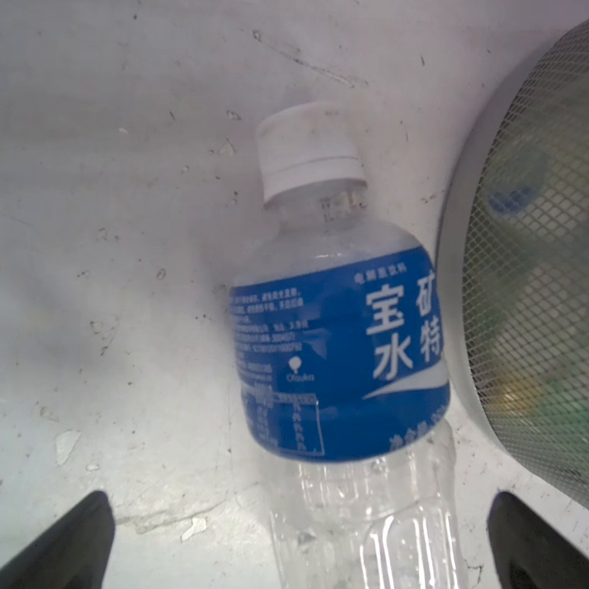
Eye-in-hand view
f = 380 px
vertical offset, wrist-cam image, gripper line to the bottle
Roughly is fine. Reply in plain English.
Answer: To line the gripper up with the bottle in its own frame, it must move 5cm up.
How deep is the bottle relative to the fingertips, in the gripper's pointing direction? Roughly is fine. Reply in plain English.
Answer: The approach-axis offset between the TCP and the bottle is 2cm.
